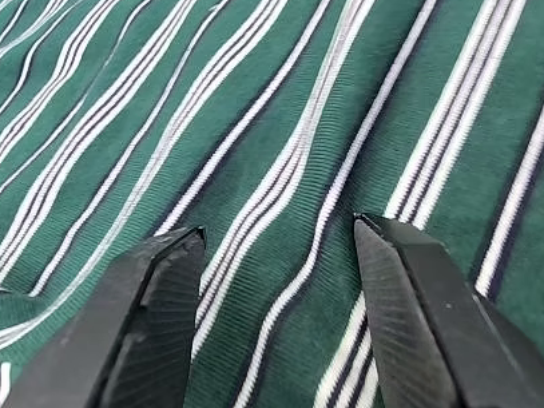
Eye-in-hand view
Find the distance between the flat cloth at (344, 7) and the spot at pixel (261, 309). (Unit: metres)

Estimated: 0.107 metres.

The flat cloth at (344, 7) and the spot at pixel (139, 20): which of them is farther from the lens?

The spot at pixel (139, 20) lies farther out.

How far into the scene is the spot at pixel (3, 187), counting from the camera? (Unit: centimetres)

15.2 centimetres from the camera.

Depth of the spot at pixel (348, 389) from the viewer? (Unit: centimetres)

Depth: 8.7 centimetres.

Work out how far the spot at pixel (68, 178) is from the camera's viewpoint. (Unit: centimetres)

Somewhere near 14.6 centimetres.

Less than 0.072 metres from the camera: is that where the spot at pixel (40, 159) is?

No

